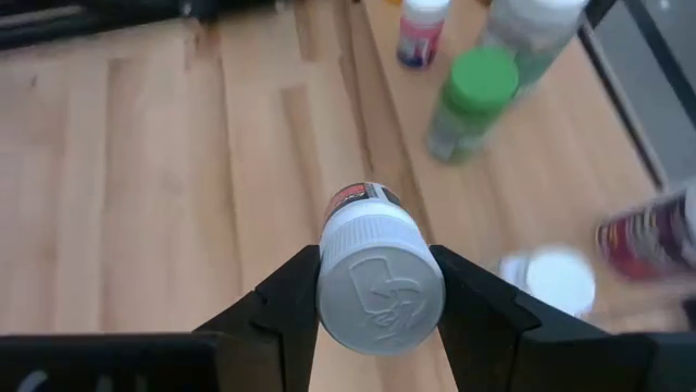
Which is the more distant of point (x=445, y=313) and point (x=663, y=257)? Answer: Point (x=663, y=257)
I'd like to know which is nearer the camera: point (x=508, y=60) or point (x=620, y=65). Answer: Point (x=508, y=60)
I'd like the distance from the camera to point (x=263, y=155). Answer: ~37.4 cm
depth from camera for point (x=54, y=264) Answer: ~34.8 cm
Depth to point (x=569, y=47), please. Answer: ~34.3 cm
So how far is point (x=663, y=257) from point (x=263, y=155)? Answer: ~33.7 cm
